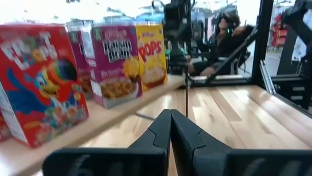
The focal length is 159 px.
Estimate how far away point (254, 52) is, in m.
0.691
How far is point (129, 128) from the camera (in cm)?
46.0
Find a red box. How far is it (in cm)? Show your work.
Location: (42, 83)
Opposite edges: (44, 24), (44, 142)
Size in the image = 142 - 24 = 118 px
Actual size ≈ 12.6 cm
Depth = focal length · actual size / size in the image = 159 · 12.6 / 118 = 17.0 cm
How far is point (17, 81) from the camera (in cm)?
14.9
